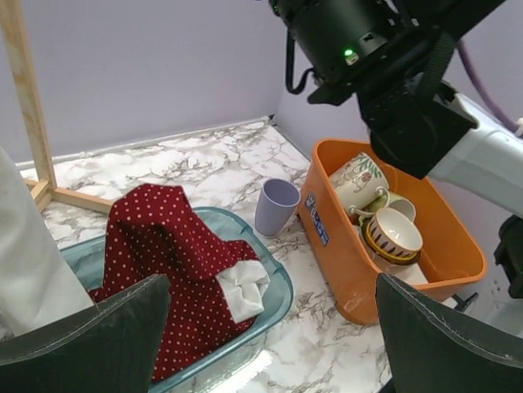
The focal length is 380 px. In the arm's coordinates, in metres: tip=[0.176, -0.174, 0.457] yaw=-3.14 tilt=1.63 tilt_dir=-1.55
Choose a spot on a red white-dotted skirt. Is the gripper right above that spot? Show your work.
Red white-dotted skirt: at (170, 249)
Going straight down, the gripper lands: below the picture
Offset right in the picture ≈ -0.059 m
Offset up in the picture ≈ 0.232 m
Picture right, in the arm's axes = (cos(yaw), sin(yaw)) = (cos(-3.14), sin(-3.14)) = (-1.000, -0.002)
Picture up, in the arm's axes = (-sin(yaw), cos(yaw)) = (0.002, -1.000)
Move = offset right × picture right + offset up × picture up = -0.059 × (-1.000, -0.002) + 0.232 × (0.002, -1.000) = (0.059, -0.232) m
New position = tip + move = (0.176, -0.174) + (0.059, -0.232) = (0.235, -0.406) m
Distance to move = √(0.059² + (-0.232)²) = 0.239 m
Lined up (within 0.02 m)? 0.239 ≥ 0.02, so no
